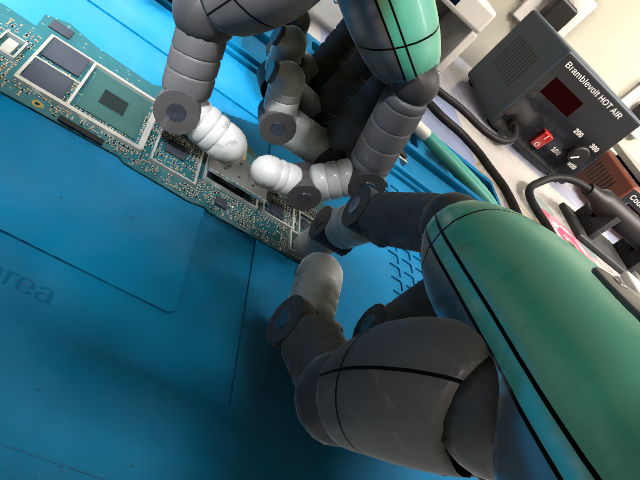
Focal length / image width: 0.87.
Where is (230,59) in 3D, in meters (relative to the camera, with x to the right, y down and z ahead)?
(-0.047, -0.096, 0.296)

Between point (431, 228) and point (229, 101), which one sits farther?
point (229, 101)

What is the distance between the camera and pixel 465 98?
663 mm

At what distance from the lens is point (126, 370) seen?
14.1cm

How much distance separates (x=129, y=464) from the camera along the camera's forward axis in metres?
0.13

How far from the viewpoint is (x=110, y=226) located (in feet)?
0.55

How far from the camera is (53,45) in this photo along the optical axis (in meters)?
0.20

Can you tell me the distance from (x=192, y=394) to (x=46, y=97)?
109mm

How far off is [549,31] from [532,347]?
25.41 inches

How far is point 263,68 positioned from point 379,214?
96mm

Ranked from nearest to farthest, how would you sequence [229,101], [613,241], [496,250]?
[496,250] < [229,101] < [613,241]

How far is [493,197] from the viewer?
1.416 feet

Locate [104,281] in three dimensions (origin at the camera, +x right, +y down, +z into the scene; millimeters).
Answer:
(-60, 12, 155)

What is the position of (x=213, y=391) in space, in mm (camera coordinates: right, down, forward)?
(-30, 43, 156)

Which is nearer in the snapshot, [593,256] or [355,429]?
[355,429]

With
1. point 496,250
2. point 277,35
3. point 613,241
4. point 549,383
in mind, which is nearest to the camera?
point 549,383

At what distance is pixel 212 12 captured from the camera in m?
0.18

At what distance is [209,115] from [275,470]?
123mm

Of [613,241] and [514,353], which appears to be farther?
[613,241]

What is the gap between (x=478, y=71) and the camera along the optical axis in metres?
0.72

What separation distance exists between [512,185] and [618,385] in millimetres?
497

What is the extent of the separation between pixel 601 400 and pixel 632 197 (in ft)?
2.38

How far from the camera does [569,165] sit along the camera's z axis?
67.6 centimetres
